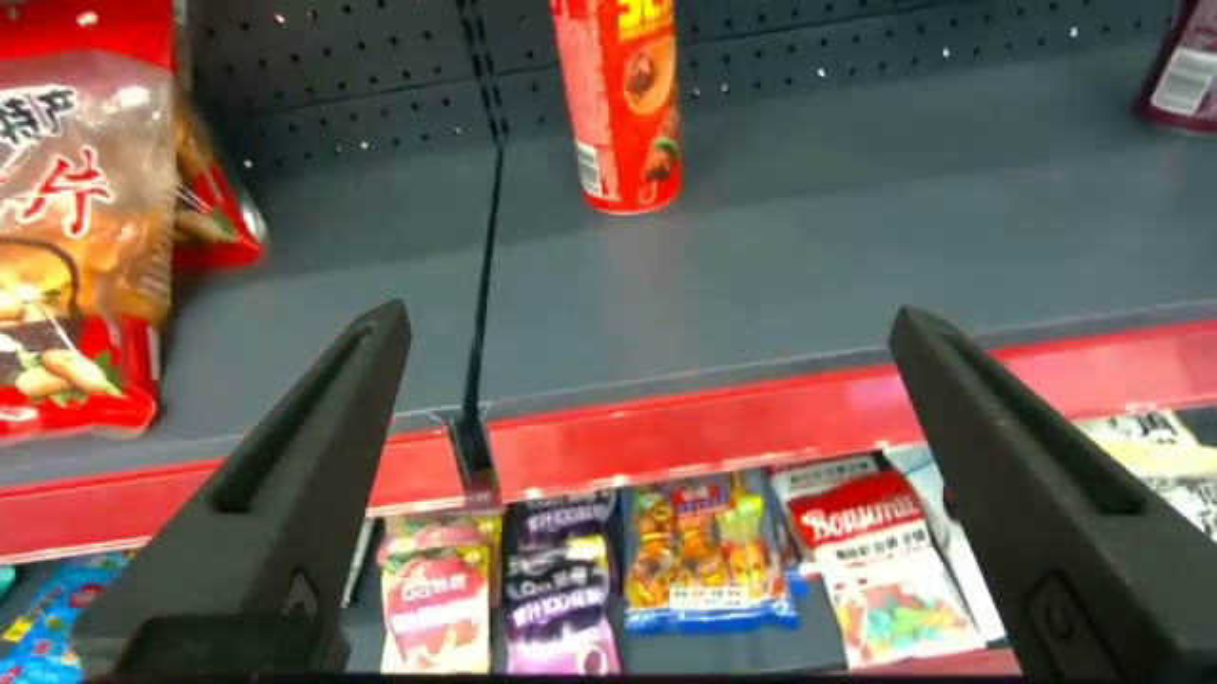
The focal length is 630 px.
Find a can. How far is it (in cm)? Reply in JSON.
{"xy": [615, 31], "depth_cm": 32.4}
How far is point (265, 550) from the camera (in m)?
0.074
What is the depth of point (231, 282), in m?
0.406
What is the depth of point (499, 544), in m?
0.669
